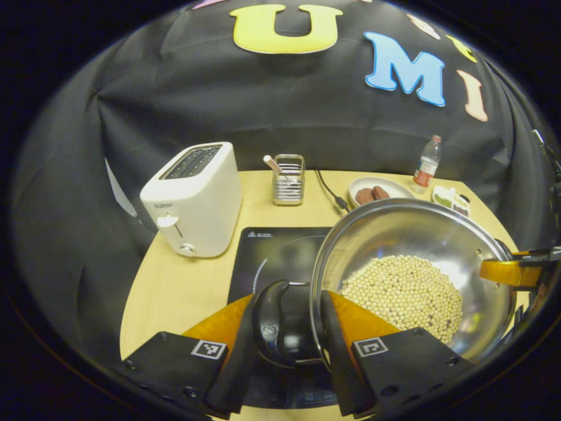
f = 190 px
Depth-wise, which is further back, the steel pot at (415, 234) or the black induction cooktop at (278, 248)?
black induction cooktop

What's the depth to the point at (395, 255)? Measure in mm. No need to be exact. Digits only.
226

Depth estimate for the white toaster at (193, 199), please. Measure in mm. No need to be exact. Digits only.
253

